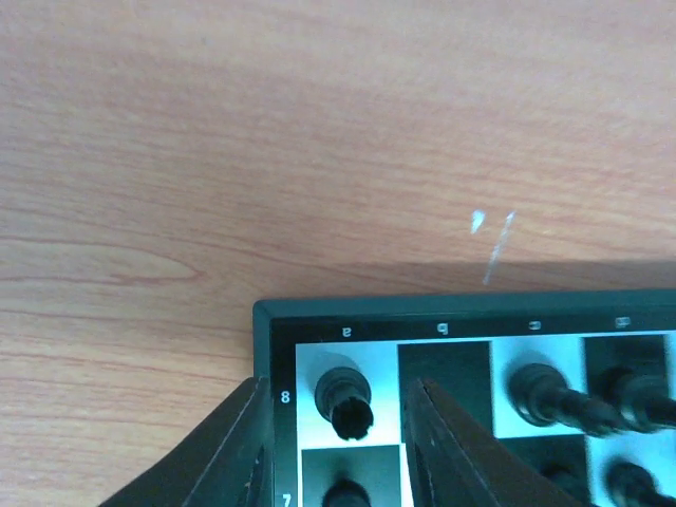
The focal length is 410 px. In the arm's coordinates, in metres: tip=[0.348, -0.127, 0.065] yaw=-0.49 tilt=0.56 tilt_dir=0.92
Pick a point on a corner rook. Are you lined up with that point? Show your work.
Corner rook: at (343, 402)
Spot straight below the gripper: (334, 390)
Error right in the picture ≈ 0.001 m
Error up in the picture ≈ -0.002 m
Picture right, in the arm's axes = (cos(yaw), sin(yaw)) = (cos(-0.49), sin(-0.49)) = (0.882, -0.471)
Picture up, in the arm's axes = (-sin(yaw), cos(yaw)) = (0.471, 0.882)
Move = error right × picture right + error up × picture up = 0.001 × (0.882, -0.471) + (-0.002) × (0.471, 0.882) = (0.000, -0.002) m
Goal = tip + move = (0.348, -0.127) + (0.000, -0.002) = (0.348, -0.129) m
Length of the move = √(0.000² + (-0.002)²) = 0.002 m
Lined up (within 0.02 m)? 0.002 < 0.02, so yes
